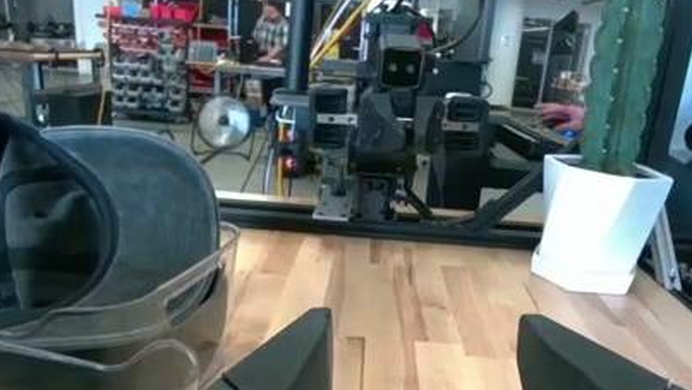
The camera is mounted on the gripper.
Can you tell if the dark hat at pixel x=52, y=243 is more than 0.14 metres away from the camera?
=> Yes.
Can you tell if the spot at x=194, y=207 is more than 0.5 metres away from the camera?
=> No.
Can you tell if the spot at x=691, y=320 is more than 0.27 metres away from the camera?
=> Yes.
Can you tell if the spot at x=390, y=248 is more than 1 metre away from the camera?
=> No.
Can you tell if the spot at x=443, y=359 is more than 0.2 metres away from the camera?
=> Yes.
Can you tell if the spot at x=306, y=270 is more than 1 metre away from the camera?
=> No.
